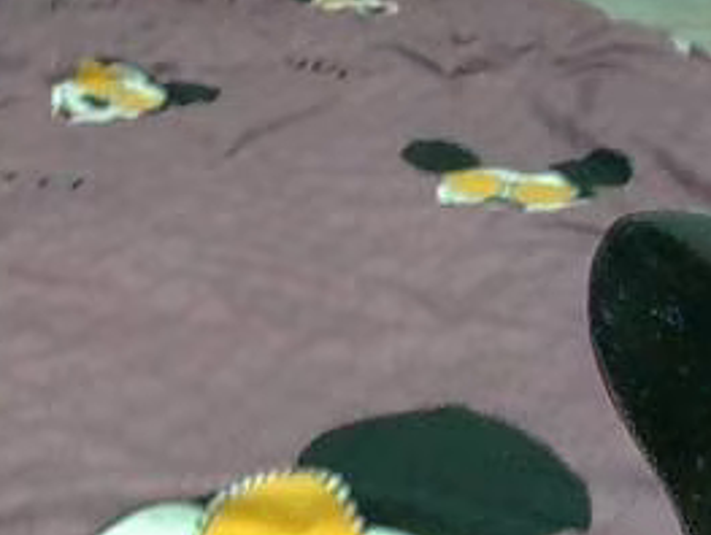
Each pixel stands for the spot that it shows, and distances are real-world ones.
(1) Kindly provide the distance between point x=82, y=468 and point x=628, y=63.
Solution: approx 62.8 cm
(2) Does point x=82, y=468 appear closer to the camera than point x=363, y=363 in this picture?
Solution: yes
(3) Which of point x=223, y=444 or point x=425, y=9 is the shorter distance from the camera?
Solution: Point x=223, y=444.
(4) how far is it point x=425, y=9 to point x=363, y=363
Solution: Around 62.5 cm.
